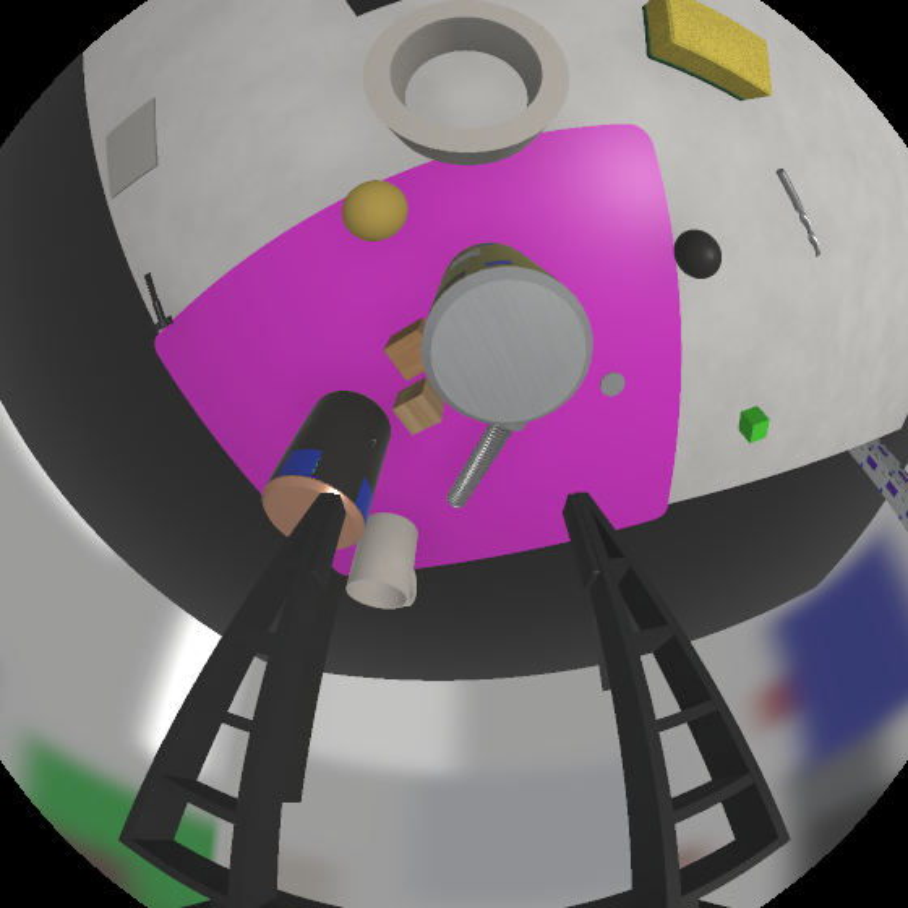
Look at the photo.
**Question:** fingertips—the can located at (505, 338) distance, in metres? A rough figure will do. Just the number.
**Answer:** 0.06

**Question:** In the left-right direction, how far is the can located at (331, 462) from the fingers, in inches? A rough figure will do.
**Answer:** left: 3

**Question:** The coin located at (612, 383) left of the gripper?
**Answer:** No.

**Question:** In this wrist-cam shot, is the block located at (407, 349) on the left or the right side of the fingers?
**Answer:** left

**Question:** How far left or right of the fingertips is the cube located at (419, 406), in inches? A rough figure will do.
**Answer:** left: 1

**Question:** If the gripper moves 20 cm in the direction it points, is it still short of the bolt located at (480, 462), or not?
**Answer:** No.

